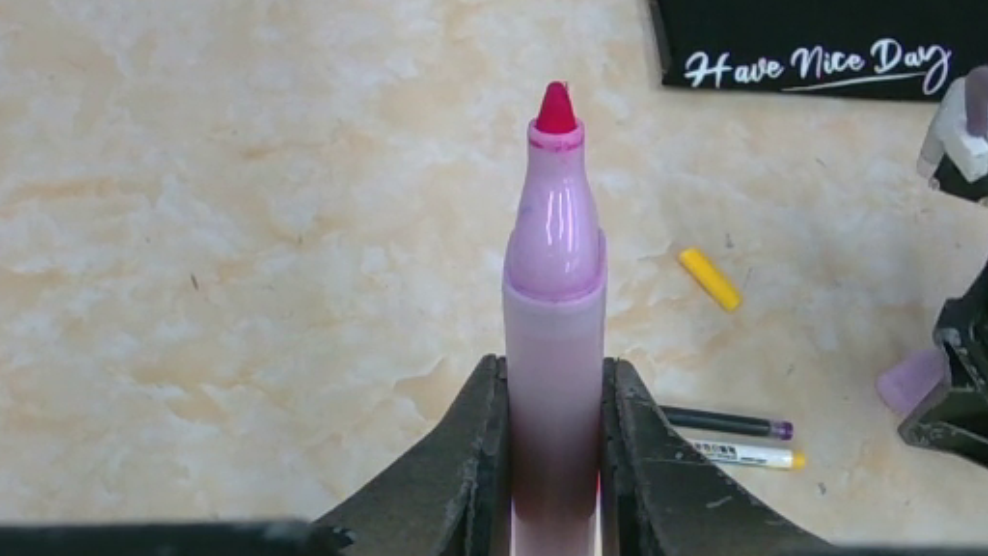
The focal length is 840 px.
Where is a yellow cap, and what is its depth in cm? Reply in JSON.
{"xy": [697, 263], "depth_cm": 46.3}
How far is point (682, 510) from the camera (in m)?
0.083
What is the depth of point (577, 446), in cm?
12.5
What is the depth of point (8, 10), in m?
0.473
